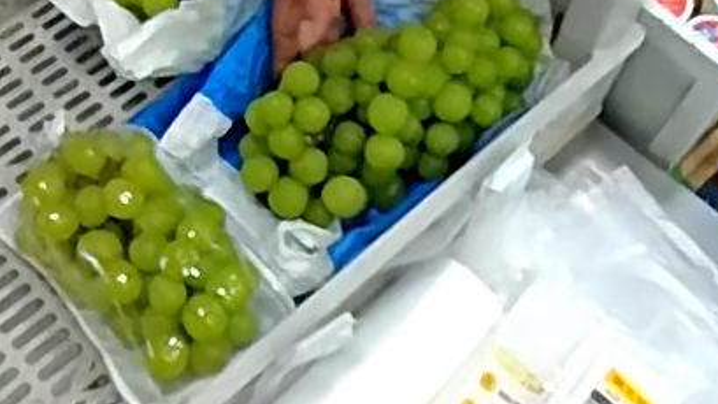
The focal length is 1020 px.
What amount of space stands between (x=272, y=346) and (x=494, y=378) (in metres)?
0.147

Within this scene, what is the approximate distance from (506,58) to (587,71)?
6.0cm

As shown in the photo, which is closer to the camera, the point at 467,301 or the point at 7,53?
the point at 467,301

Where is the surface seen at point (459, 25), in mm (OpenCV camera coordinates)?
(68, -121, 705)

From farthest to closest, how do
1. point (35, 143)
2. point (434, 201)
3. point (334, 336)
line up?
point (35, 143) → point (434, 201) → point (334, 336)

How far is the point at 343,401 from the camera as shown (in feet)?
2.057

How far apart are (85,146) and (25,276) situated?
0.335 feet

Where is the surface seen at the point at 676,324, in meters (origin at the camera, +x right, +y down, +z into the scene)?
(0.213, 0.082, 0.708)

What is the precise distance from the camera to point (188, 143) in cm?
68.7

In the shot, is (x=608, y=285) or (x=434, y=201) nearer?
(x=434, y=201)

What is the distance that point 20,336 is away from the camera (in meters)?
0.655

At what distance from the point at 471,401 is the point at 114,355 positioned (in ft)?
0.735

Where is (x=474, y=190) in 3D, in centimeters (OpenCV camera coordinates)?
(7.3, -0.7, 65.1)

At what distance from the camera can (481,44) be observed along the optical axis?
67.7cm

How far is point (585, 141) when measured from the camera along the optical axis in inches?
32.50

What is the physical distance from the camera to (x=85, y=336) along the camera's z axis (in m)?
0.651

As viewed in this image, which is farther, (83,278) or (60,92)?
(60,92)

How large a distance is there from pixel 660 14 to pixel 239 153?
30.5 centimetres

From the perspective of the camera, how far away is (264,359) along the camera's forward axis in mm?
588

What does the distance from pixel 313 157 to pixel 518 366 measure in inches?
7.32

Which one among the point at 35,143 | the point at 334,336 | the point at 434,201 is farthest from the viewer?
the point at 35,143

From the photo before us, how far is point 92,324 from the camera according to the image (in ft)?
2.126

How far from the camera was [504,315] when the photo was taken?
671 mm
